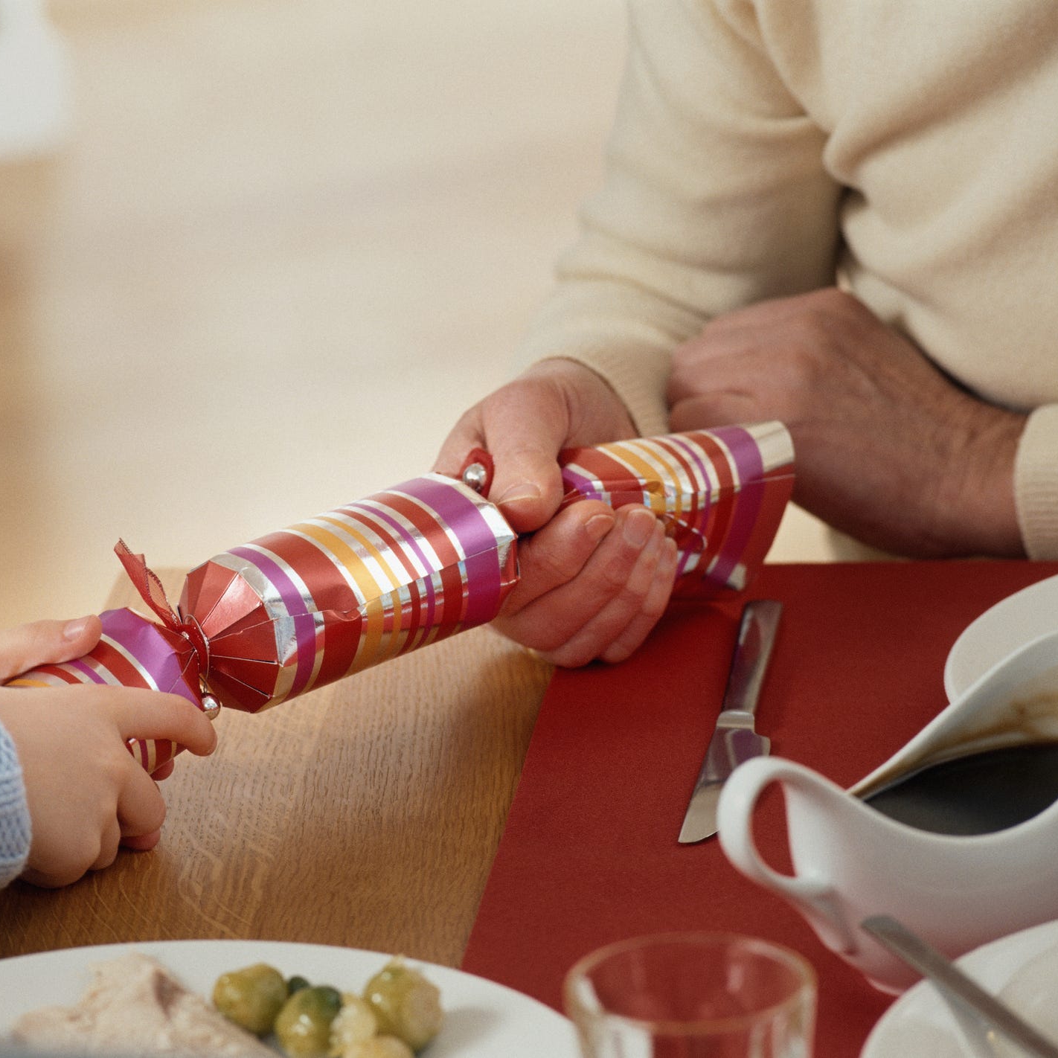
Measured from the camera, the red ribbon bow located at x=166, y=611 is 98.1 centimetres away.
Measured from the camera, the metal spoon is 72.7 centimetres away.
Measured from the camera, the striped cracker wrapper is 99.0 centimetres away.
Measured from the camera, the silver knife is 100.0 centimetres away.
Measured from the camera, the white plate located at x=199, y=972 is 82.9 centimetres away.
